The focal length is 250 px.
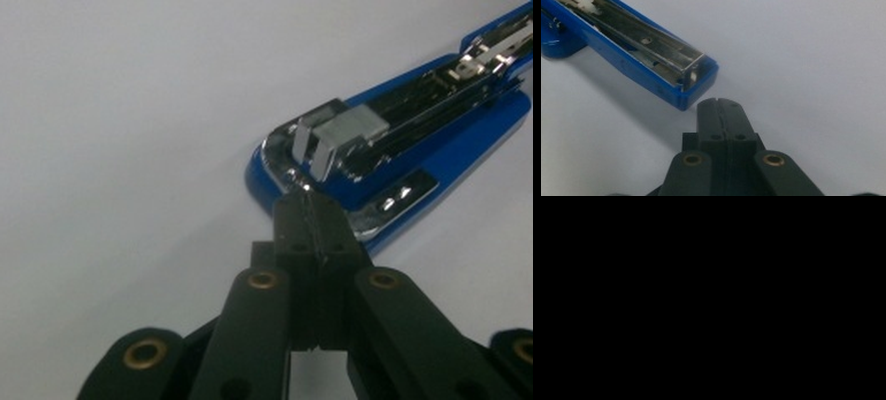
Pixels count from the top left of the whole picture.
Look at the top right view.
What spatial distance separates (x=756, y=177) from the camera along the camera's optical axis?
2.68 inches

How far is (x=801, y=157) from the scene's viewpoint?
13.0cm

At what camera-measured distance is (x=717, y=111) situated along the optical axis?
9.6 centimetres

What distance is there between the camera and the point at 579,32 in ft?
0.39

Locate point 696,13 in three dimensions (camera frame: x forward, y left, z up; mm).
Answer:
(181, 12, 61)

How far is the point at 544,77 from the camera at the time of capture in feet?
0.42

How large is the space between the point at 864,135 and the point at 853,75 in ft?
0.15

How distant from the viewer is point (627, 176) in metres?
0.11

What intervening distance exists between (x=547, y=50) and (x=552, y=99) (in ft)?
0.10

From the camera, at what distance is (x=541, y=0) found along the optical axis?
124 mm

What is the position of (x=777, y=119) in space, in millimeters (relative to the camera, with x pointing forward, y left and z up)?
(140, -35, -12)

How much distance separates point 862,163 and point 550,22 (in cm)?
18.2

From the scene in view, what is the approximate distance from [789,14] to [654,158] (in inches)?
6.00

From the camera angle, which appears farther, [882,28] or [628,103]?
[882,28]

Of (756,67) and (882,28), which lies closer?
(756,67)

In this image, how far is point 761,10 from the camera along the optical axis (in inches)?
7.71

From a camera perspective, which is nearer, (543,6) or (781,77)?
(543,6)

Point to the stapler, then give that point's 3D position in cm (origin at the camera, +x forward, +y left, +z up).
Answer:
(624, 39), at (10.8, 3.9, 2.5)
